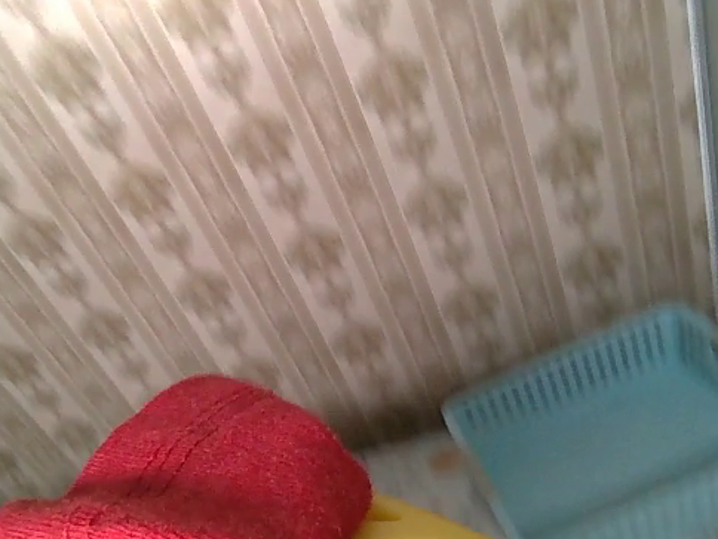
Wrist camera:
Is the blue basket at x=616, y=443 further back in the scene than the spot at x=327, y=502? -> yes
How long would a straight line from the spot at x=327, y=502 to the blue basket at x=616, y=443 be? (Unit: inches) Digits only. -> 25.7
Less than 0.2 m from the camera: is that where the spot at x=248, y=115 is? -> no
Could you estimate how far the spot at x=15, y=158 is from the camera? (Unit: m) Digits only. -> 0.580
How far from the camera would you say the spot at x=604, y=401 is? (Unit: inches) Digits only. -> 27.3
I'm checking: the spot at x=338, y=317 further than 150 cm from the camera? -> no
